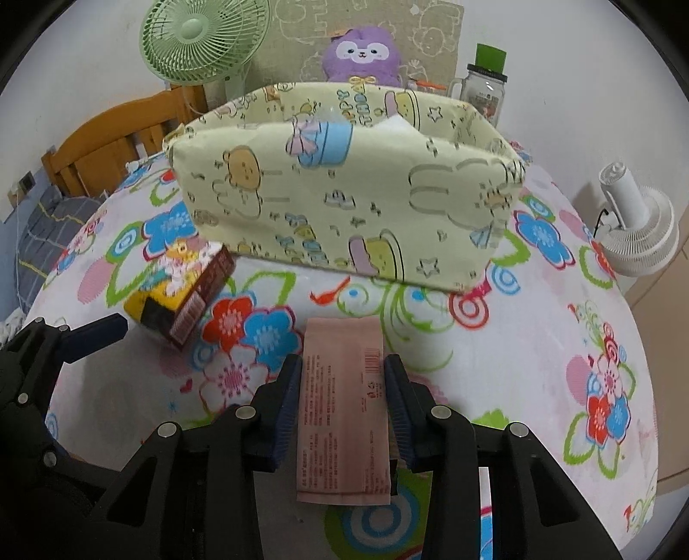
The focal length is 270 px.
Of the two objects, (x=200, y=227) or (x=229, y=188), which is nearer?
(x=229, y=188)

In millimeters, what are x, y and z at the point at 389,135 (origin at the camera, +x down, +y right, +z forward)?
(-65, 19, 94)

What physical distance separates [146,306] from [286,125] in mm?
130

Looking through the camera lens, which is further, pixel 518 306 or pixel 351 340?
pixel 518 306

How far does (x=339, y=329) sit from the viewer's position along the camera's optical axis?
132 millimetres

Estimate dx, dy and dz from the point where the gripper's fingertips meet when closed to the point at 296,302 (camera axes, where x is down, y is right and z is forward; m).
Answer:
(-0.032, -0.029, 0.033)

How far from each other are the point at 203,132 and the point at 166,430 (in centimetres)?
13.3

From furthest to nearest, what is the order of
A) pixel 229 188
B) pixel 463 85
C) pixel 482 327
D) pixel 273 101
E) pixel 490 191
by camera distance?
pixel 463 85 → pixel 273 101 → pixel 482 327 → pixel 229 188 → pixel 490 191

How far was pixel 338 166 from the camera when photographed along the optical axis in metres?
0.11

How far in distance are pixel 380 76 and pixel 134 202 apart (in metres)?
0.41

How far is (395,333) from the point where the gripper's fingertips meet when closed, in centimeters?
3.9

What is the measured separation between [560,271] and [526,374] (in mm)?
123

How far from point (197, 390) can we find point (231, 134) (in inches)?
5.35

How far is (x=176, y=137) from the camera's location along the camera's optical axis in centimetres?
10.6

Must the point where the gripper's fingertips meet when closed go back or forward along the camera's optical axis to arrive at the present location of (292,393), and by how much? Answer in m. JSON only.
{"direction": "back", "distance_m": 0.031}

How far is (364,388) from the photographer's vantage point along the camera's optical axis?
11.0 centimetres

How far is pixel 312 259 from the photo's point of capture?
0.538 ft

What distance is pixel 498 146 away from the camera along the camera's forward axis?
0.11 meters

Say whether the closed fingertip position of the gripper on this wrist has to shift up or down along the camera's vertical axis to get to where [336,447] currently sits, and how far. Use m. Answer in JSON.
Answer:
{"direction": "down", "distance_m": 0.025}

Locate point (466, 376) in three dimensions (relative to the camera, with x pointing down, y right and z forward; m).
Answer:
(0.046, 0.070, 0.134)

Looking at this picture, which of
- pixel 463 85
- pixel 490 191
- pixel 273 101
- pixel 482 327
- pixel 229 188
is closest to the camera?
pixel 490 191

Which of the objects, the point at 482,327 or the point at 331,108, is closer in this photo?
the point at 482,327

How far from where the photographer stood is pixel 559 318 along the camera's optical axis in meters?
0.15

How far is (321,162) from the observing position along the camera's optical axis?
4.17 inches

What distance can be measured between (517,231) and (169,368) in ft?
1.00

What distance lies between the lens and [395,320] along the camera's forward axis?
15.6cm

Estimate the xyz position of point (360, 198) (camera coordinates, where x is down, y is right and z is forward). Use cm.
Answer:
(-4.6, 0.9, 12.0)
